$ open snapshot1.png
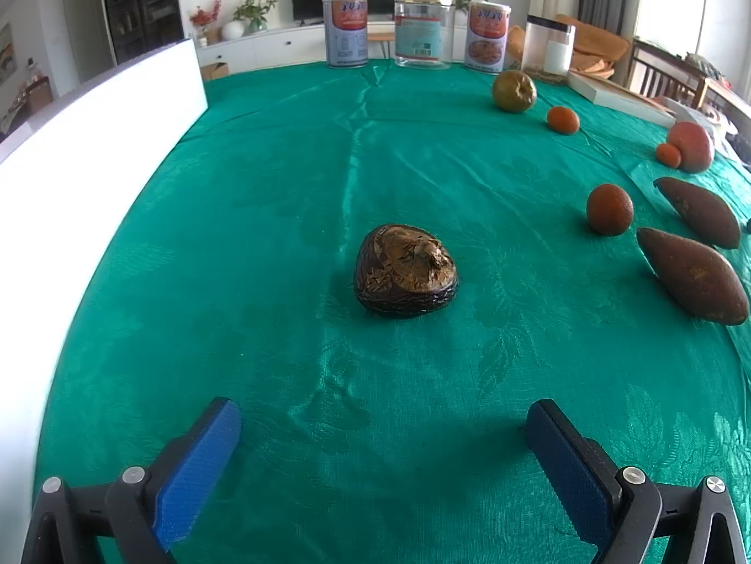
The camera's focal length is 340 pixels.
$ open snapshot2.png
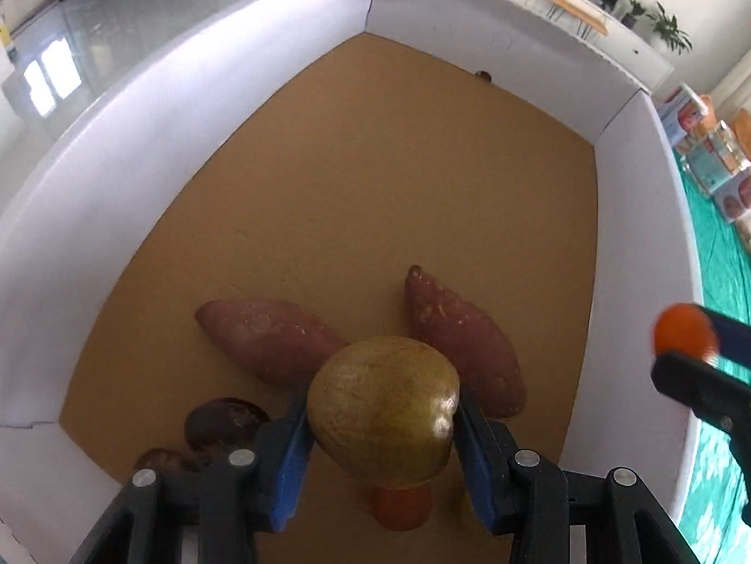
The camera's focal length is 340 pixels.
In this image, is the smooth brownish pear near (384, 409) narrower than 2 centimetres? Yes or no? No.
